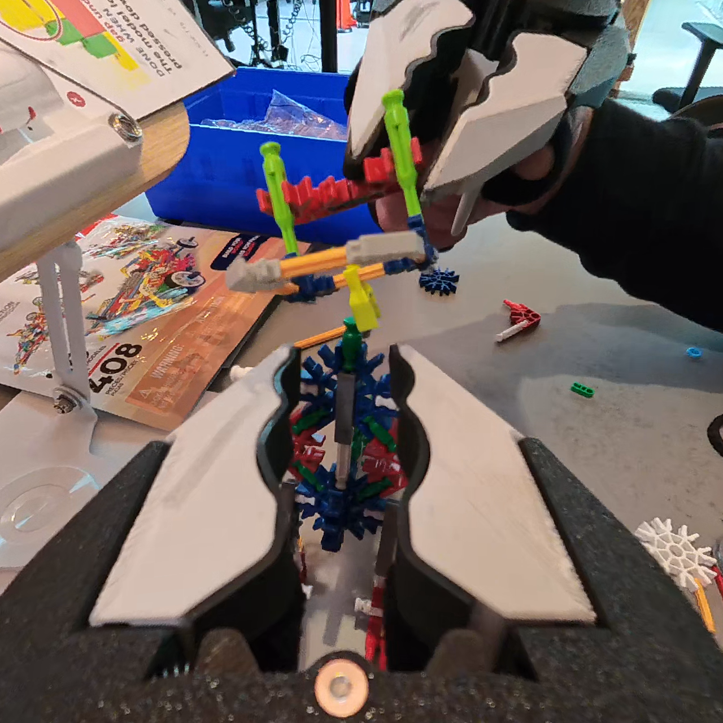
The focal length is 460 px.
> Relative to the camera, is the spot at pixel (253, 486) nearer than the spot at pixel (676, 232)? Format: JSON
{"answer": true}
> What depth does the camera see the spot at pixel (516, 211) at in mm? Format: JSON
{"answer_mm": 286}
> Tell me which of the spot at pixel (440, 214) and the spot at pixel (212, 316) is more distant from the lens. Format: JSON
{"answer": "spot at pixel (212, 316)"}
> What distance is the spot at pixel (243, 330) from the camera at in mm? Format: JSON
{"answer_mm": 354}
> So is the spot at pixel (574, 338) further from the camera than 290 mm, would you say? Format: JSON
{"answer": true}
